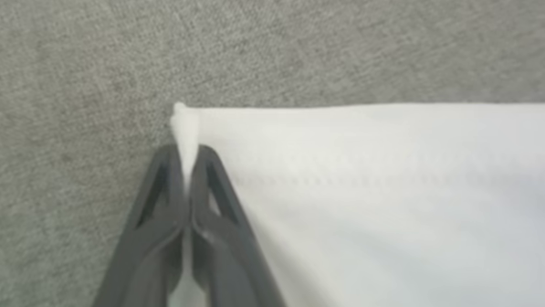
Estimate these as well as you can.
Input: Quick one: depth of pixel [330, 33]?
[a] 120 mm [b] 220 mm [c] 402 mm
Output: a
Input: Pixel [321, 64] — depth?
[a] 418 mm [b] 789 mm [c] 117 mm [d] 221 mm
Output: c
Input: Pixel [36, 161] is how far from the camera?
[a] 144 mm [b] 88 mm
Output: b
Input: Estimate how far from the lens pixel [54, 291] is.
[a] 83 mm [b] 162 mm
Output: a
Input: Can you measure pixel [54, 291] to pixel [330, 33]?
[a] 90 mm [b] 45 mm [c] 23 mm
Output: a
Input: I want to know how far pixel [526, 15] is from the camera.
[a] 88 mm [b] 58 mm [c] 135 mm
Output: c
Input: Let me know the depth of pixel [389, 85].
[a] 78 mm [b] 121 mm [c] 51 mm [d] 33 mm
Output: b
